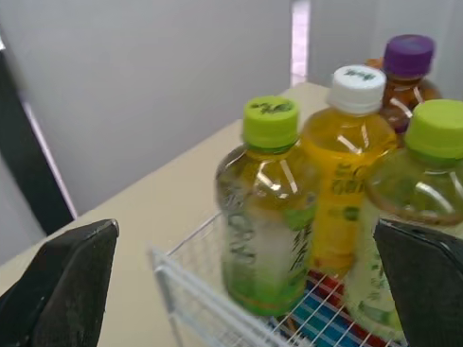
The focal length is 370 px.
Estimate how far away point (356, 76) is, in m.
0.215
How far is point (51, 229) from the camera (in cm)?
73.5
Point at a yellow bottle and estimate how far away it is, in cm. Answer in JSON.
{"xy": [347, 135], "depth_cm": 22.6}
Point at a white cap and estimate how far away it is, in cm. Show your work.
Pixel: (357, 88)
Endpoints: (332, 83), (382, 95)
Size in pixels = √((382 - 332)² + (95 - 83)²) = 51 px
True size ≈ 2.9 cm
Distance from the camera = focal length × true size / size in pixels = 370 × 2.9 / 51 = 21.0 cm
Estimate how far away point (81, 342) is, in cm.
7.4
